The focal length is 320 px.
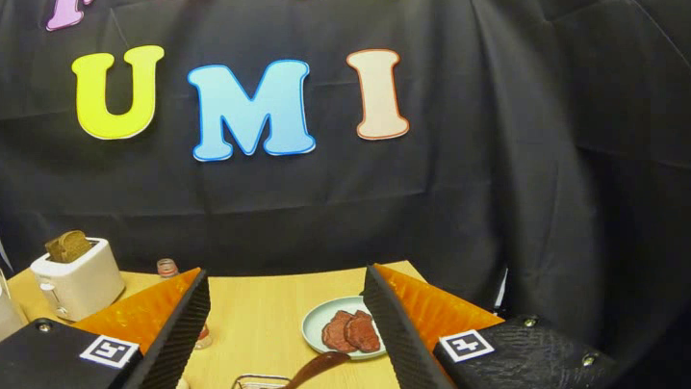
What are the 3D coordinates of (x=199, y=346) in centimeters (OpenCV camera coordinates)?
(-24.5, 33.9, 47.4)

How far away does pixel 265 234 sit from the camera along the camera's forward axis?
909 millimetres

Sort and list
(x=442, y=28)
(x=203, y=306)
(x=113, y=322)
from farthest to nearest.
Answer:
1. (x=442, y=28)
2. (x=203, y=306)
3. (x=113, y=322)

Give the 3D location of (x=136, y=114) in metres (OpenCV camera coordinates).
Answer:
(-0.622, -0.256, 0.750)

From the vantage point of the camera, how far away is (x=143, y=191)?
2.660 ft

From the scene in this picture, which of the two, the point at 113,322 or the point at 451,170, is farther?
the point at 451,170

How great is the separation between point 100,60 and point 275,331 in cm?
100.8

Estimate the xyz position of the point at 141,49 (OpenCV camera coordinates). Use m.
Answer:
(-0.613, -0.489, 0.702)

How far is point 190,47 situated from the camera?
75.7 cm

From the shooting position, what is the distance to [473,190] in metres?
0.967

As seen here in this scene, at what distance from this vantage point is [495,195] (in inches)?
37.84

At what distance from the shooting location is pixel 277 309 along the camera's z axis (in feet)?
2.096

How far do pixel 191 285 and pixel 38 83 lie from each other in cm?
117.1

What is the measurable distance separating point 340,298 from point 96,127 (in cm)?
88.9

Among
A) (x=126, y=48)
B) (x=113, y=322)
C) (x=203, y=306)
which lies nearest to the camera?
(x=113, y=322)

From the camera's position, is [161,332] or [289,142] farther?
[289,142]

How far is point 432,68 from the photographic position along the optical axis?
0.918 meters

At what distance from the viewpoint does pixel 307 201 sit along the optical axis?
91.3cm

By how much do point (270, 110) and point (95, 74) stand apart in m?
0.603

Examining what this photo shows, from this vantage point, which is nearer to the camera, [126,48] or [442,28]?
[126,48]

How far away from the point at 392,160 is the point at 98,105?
0.946m

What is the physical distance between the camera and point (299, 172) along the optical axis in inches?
35.28

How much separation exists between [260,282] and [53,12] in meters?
1.299
